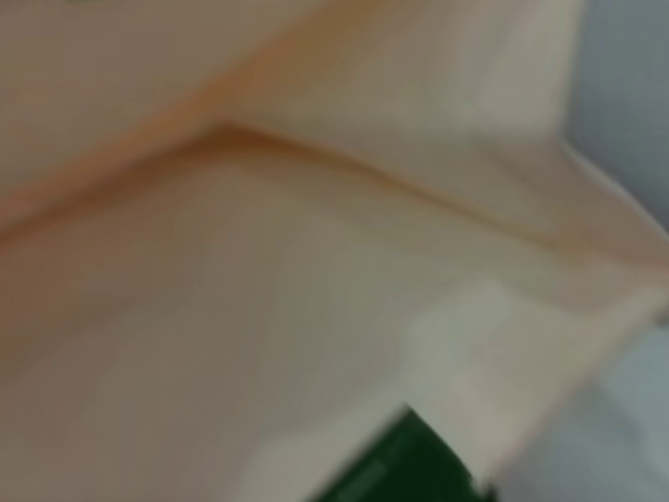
How much distance separates the camera from the point at (625, 139)?
[A] 385 mm
[B] 225 mm
Answer: [A]
Estimate the camera's range to the point at (596, 393).
[A] 178 mm
[B] 342 mm
Answer: [B]
Could you estimate how far the point at (656, 366) is from the camera?
[A] 349 mm
[B] 200 mm
Answer: [A]
